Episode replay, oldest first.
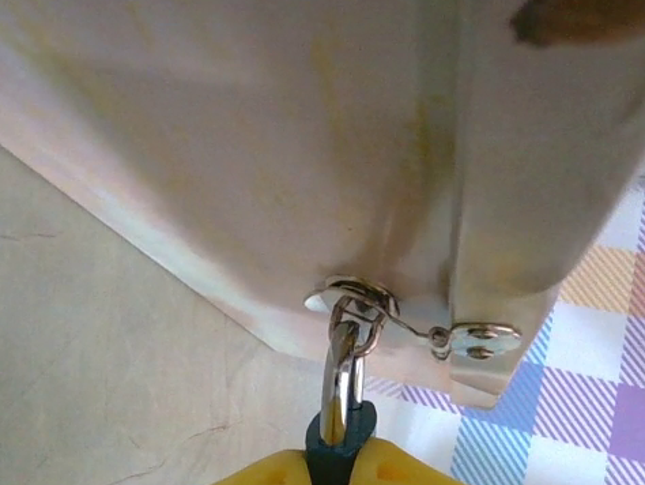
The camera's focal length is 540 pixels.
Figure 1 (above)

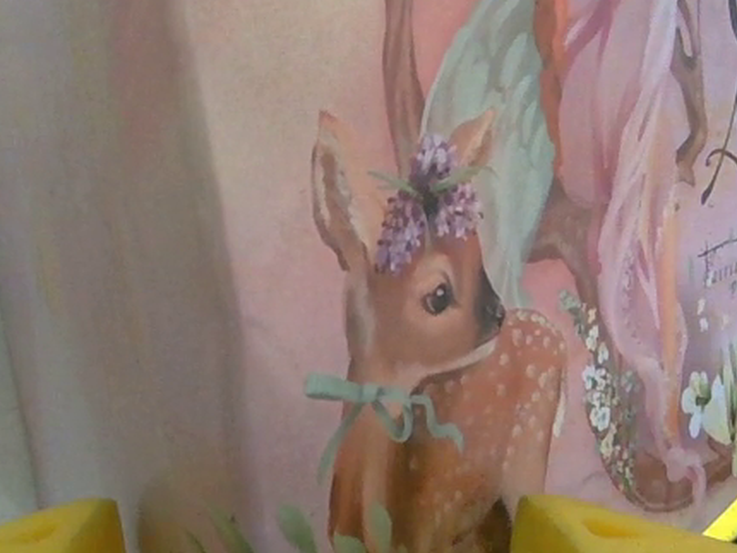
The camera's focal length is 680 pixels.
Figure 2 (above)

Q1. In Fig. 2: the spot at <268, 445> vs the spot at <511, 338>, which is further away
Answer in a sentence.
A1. The farther one is the spot at <511, 338>.

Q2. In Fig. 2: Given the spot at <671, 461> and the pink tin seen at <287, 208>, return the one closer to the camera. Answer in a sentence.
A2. The pink tin seen at <287, 208> is closer to the camera.

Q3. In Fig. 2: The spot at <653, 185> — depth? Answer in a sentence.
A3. It's 0.113 m away.

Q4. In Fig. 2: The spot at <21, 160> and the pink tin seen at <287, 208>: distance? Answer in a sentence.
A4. It comes to 0.051 m.

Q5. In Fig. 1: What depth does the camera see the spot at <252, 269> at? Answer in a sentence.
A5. That's 0.107 m.

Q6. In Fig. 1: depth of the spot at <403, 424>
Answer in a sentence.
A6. The camera is 0.688 m from the spot at <403, 424>.

